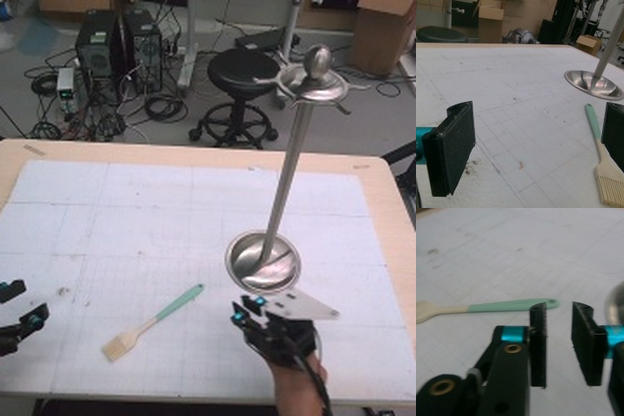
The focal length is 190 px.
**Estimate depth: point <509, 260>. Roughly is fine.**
30 centimeters

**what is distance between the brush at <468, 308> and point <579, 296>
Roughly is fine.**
14 centimeters

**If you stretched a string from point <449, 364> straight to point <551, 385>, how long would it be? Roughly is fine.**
10 centimeters

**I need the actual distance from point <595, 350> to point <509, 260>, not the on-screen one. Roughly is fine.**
25 centimeters

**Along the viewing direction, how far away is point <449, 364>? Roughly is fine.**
19 centimeters

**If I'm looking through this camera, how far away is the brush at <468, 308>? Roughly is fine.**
24 centimeters

